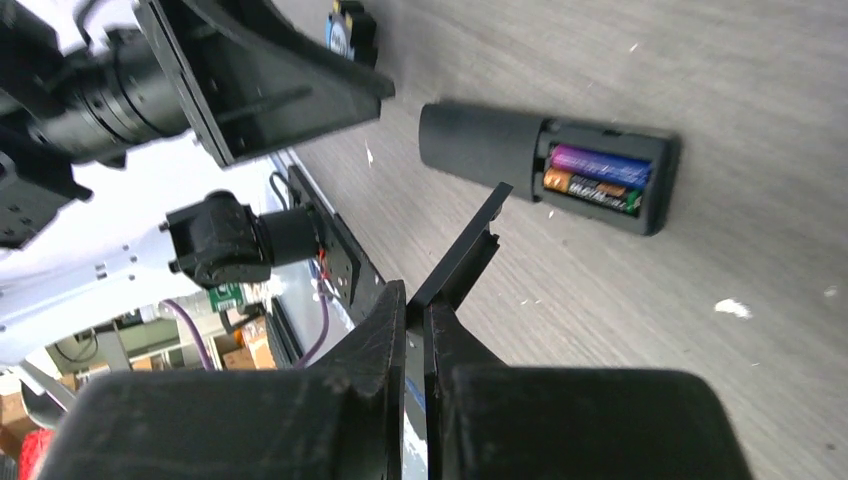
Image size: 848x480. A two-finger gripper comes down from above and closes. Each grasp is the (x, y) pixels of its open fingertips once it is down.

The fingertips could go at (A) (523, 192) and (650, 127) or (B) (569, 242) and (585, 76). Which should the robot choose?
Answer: B

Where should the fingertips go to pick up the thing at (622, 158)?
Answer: [[515, 210], [524, 87]]

